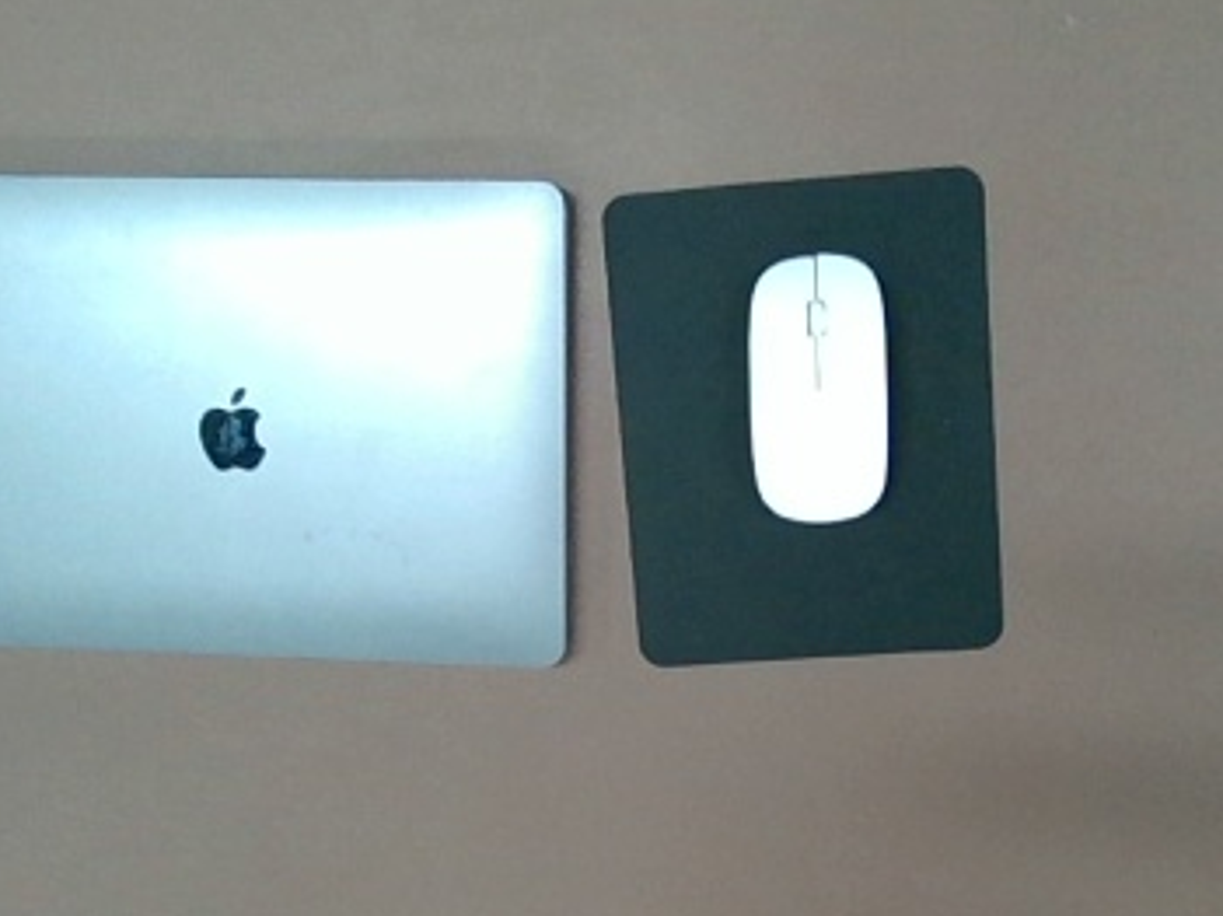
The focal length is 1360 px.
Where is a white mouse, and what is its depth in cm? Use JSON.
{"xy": [812, 312], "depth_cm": 57.7}
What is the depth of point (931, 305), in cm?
58.6
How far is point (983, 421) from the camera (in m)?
0.59
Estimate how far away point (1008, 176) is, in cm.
57.5
